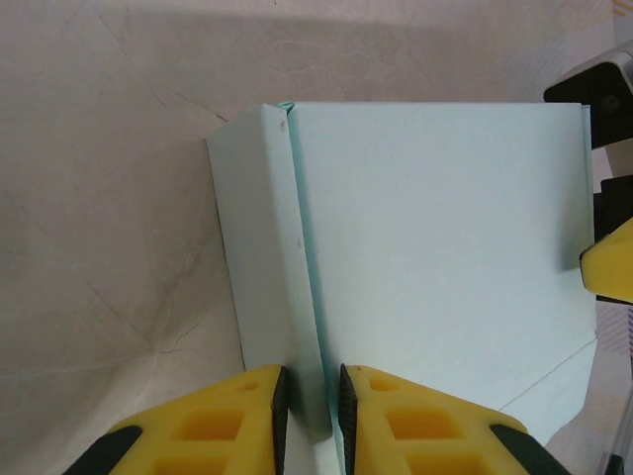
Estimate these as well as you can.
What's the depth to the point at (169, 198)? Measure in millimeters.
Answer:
around 106 millimeters
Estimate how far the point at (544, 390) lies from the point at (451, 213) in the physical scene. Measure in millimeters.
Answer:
around 92 millimeters
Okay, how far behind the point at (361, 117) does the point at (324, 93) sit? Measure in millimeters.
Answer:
around 50 millimeters
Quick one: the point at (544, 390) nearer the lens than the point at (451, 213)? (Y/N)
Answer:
N
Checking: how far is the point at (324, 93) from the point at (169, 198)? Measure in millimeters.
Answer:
around 73 millimeters
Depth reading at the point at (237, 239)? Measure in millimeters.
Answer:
around 104 millimeters
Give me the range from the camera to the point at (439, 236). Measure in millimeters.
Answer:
around 111 millimeters
